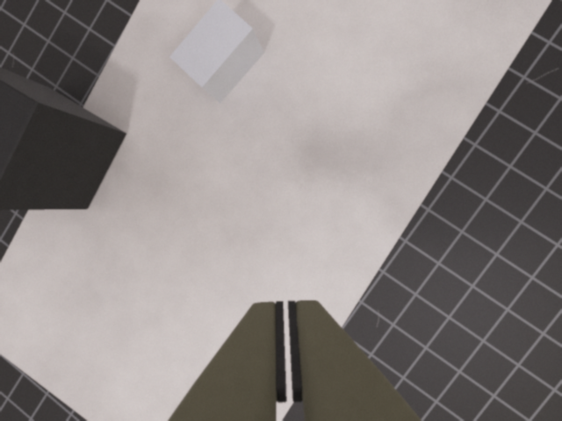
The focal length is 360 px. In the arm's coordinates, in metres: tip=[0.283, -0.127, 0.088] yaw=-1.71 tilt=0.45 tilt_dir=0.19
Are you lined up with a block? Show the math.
Block: at (219, 51)
Where the gripper would land: (314, 250)
Offset right in the image ≈ -0.045 m
Offset up in the image ≈ 0.114 m
Image right, in the arm's axes = (cos(yaw), sin(yaw)) = (cos(-1.71), sin(-1.71)) = (-0.139, -0.990)
Image up, in the arm's axes = (-sin(yaw), cos(yaw)) = (0.990, -0.139)
Move = offset right × image right + offset up × image up = -0.045 × (-0.139, -0.990) + 0.114 × (0.990, -0.139) = (0.119, 0.029) m
Goal = tip + move = (0.283, -0.127) + (0.119, 0.029) = (0.402, -0.098) m
Length of the move = √(0.119² + 0.029²) = 0.122 m
Lined up (within 0.02 m)? 0.122 ≥ 0.02, so no
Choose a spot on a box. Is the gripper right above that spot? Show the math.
Box: at (50, 148)
Where the gripper would land: (314, 250)
Offset right in the image ≈ -0.132 m
Offset up in the image ≈ 0.062 m
Image right, in the arm's axes = (cos(yaw), sin(yaw)) = (cos(-1.71), sin(-1.71)) = (-0.139, -0.990)
Image up, in the arm's axes = (-sin(yaw), cos(yaw)) = (0.990, -0.139)
Move = offset right × image right + offset up × image up = -0.132 × (-0.139, -0.990) + 0.062 × (0.990, -0.139) = (0.080, 0.122) m
Goal = tip + move = (0.283, -0.127) + (0.080, 0.122) = (0.363, -0.005) m
Length of the move = √(0.080² + 0.122²) = 0.146 m
Lined up (within 0.02 m)? 0.146 ≥ 0.02, so no
